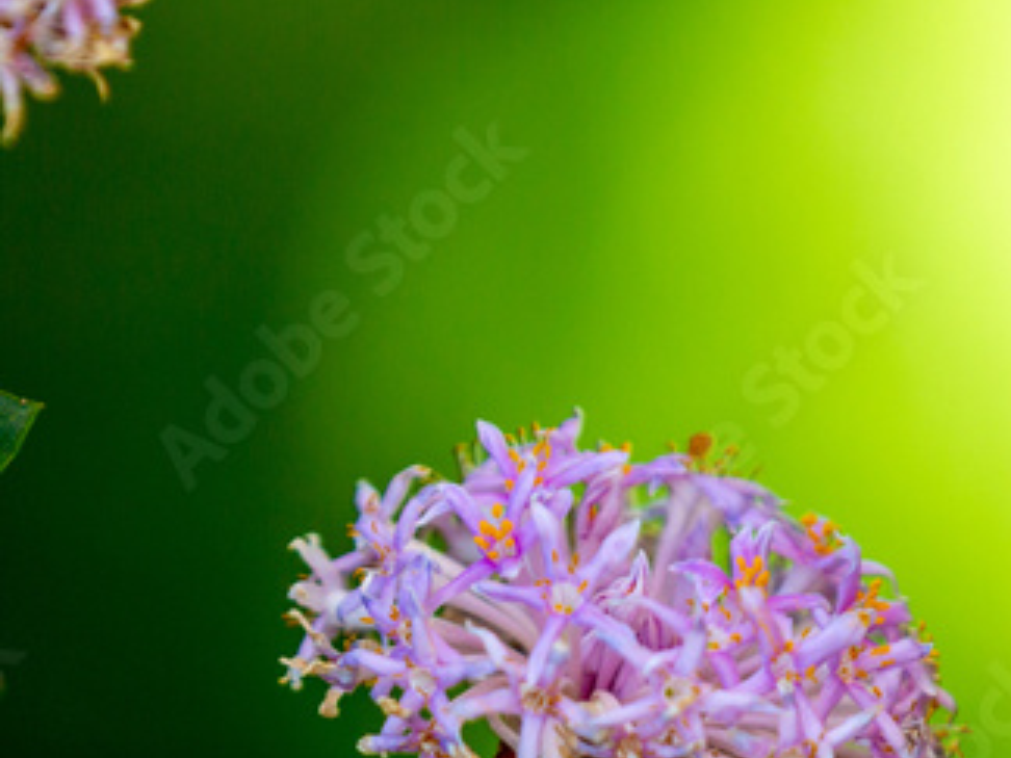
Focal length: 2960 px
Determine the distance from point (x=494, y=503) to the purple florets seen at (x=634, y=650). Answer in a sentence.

The distance of point (x=494, y=503) from the purple florets seen at (x=634, y=650) is about 0.019 m.

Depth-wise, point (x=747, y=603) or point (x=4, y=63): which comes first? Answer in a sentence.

In the depth comparison of point (x=747, y=603) and point (x=4, y=63), the closer one is point (x=4, y=63).

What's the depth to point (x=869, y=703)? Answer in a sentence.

Measured from the camera, point (x=869, y=703) is 0.205 m away.

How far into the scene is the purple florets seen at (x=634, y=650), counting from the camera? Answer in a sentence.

The range from the camera to the purple florets seen at (x=634, y=650) is 0.194 m.

